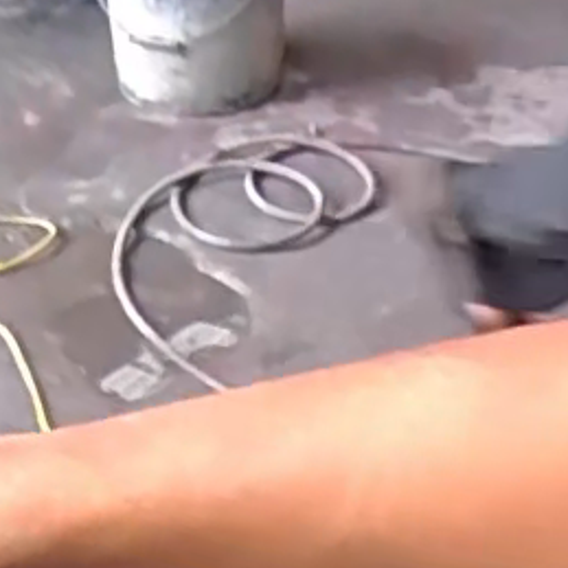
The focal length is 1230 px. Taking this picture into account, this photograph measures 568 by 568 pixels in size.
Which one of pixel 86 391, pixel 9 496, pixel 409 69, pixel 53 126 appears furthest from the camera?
pixel 409 69

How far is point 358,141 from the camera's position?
167.7 cm

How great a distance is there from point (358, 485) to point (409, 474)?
0.014m

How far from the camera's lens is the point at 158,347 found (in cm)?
133.8

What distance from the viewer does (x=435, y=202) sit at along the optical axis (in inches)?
46.61

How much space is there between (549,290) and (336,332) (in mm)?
265

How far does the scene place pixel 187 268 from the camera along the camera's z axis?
1493 millimetres

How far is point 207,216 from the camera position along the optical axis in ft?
5.041

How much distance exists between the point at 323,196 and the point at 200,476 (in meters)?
1.228

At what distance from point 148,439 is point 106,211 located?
1227 mm

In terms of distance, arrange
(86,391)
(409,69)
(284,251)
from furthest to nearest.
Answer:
(409,69), (284,251), (86,391)

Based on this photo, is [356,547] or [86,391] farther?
[86,391]

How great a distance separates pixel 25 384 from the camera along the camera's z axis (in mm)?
1312

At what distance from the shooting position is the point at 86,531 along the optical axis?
334mm

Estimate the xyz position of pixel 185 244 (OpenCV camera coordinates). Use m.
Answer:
(-0.120, -0.048, 1.496)

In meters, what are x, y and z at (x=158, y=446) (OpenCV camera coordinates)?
(-0.035, 0.045, 0.348)

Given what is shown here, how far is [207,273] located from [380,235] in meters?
0.210

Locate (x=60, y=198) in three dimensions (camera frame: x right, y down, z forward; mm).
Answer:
(-283, -107, 1545)

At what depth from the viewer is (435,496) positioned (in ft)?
1.117

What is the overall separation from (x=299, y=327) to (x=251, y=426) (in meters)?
1.070

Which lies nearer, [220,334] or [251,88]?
[220,334]

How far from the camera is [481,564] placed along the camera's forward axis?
0.345 metres

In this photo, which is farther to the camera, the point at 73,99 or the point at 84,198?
the point at 73,99
